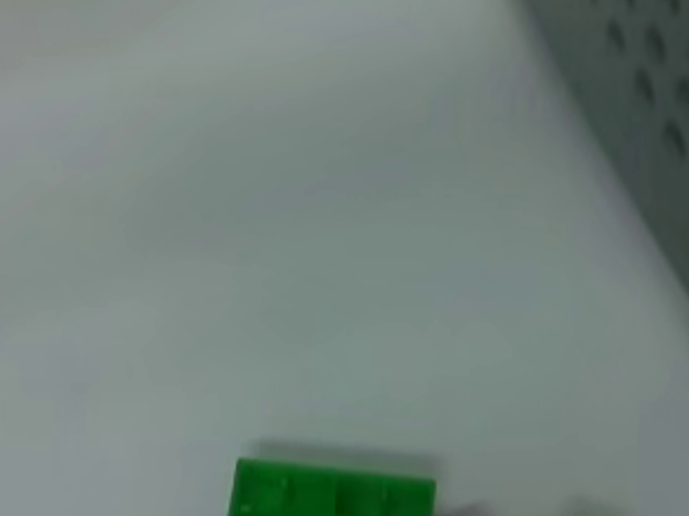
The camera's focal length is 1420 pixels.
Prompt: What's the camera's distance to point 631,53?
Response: About 8.6 inches.

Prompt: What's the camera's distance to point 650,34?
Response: About 8.2 inches.

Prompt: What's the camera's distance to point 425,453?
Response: About 9.2 inches.

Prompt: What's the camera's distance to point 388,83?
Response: About 10.7 inches.

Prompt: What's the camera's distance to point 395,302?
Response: About 9.8 inches.

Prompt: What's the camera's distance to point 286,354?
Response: About 9.6 inches.

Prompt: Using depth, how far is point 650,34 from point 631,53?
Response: Just about 0.3 inches.

